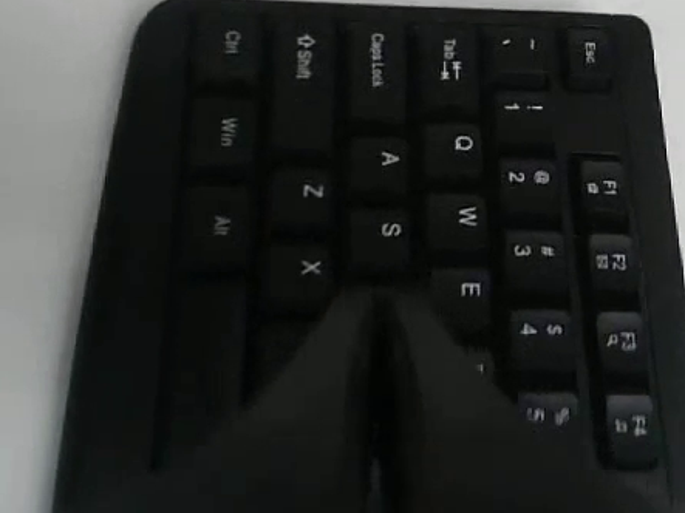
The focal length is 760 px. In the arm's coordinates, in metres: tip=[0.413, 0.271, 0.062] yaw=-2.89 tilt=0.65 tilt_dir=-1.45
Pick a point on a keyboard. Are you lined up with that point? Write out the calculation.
Keyboard: pixel (310, 147)
Where the gripper would land if lowered vertically: (338, 385)
Offset right in the picture ≈ -0.009 m
Offset up in the picture ≈ 0.056 m
Picture right, in the arm's axes = (cos(yaw), sin(yaw)) = (cos(-2.89), sin(-2.89)) = (-0.969, -0.249)
Picture up, in the arm's axes = (-sin(yaw), cos(yaw)) = (0.249, -0.969)
Move = offset right · picture right + offset up · picture up = -0.009 · (-0.969, -0.249) + 0.056 · (0.249, -0.969) = (0.023, -0.052) m
Target = tip + move = (0.413, 0.271) + (0.023, -0.052) = (0.436, 0.219) m
Length of the move = √(0.023² + (-0.052)²) = 0.057 m
Lined up (within 0.02 m)? 0.057 ≥ 0.02, so no
